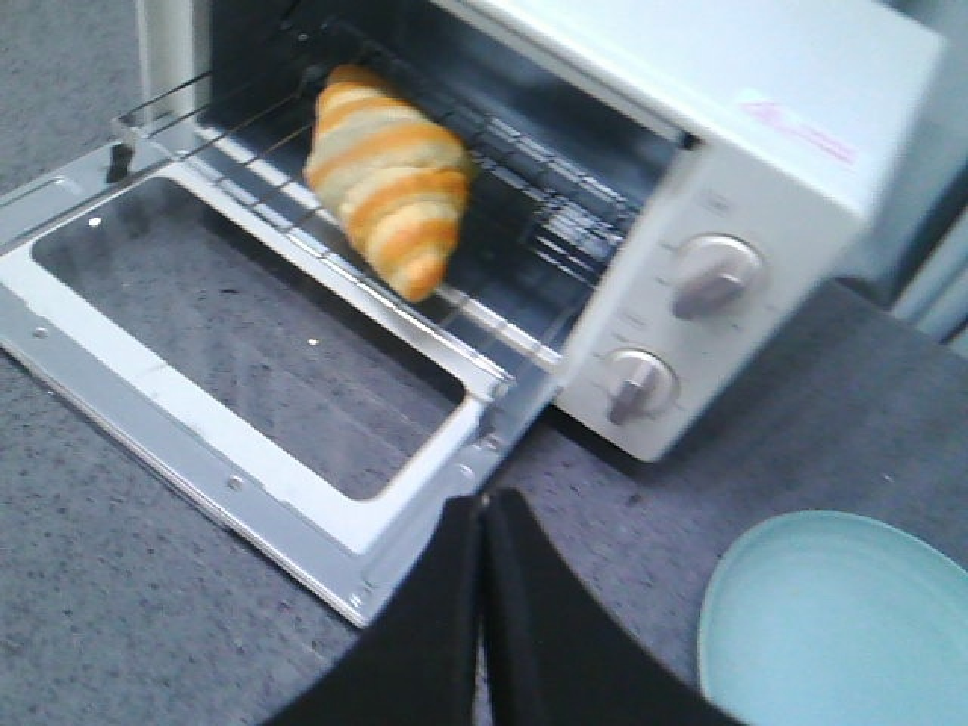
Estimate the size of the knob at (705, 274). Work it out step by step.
Real span ≈ 3.6 cm
Edges: (673, 296), (747, 247)
Span in pixels = √((747 − 673)² + (296 − 247)²) = 89 px
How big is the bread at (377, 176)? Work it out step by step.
Real span ≈ 9.3 cm
Edges: (315, 127), (457, 238)
Span in pixels = √((457 − 315)² + (238 − 127)²) = 180 px
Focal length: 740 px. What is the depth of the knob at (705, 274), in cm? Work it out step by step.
Depth = focal length × real span ÷ span in pixels = 740 × 3.6 ÷ 89 = 29.9 cm
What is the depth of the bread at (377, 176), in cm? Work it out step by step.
Depth = focal length × real span ÷ span in pixels = 740 × 9.3 ÷ 180 = 38.2 cm
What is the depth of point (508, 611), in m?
0.081
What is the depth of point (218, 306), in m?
0.424
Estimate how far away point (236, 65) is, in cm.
43.6
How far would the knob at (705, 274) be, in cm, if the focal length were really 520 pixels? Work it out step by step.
Depth = focal length × real span ÷ span in pixels = 520 × 3.6 ÷ 89 = 21.0 cm
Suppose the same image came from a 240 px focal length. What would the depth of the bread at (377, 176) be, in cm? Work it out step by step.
Depth = focal length × real span ÷ span in pixels = 240 × 9.3 ÷ 180 = 12.4 cm
